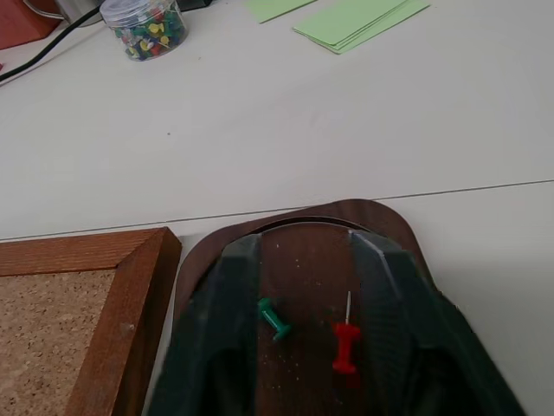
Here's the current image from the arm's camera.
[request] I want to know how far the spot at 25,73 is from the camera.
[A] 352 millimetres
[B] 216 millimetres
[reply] A
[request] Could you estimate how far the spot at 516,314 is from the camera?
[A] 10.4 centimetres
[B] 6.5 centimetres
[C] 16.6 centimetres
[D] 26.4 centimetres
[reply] A
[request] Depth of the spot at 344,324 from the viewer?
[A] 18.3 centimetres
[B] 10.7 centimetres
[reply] B
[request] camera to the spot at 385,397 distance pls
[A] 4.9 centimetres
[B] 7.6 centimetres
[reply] B
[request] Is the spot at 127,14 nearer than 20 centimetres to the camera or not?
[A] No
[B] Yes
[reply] A
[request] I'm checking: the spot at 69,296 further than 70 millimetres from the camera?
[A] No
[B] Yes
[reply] B
